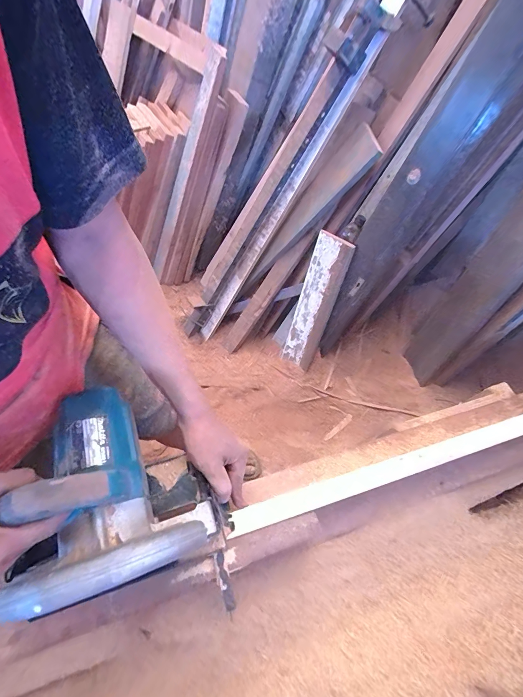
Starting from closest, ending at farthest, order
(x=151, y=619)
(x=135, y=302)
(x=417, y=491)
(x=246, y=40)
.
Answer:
1. (x=135, y=302)
2. (x=151, y=619)
3. (x=417, y=491)
4. (x=246, y=40)

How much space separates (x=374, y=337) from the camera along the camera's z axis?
1579 millimetres

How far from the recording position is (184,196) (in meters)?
1.47

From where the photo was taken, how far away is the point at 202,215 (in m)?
1.56

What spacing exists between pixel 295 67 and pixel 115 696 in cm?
178.3

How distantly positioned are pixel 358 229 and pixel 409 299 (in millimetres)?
558

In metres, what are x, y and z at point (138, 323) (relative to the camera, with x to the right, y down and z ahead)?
(-0.137, -0.028, 0.375)

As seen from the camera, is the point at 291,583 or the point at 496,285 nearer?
the point at 291,583

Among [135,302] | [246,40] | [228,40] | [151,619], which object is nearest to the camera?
[135,302]

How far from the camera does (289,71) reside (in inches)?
50.54

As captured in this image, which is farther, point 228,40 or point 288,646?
point 228,40

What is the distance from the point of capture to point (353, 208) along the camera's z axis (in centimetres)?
121.4

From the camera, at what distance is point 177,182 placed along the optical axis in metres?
1.45

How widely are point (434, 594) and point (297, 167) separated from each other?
121.4 cm

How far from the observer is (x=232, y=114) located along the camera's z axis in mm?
1265

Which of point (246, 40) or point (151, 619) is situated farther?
point (246, 40)

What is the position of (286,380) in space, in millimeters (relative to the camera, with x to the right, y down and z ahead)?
(112, 143, 1495)

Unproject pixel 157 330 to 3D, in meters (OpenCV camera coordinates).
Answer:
(-0.117, -0.020, 0.381)

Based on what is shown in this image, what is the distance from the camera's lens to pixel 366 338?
5.235 feet

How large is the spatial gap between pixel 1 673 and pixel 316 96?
1489mm

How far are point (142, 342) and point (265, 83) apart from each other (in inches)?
51.04

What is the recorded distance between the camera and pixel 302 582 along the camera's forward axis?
56.4 centimetres

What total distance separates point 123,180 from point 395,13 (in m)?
1.04
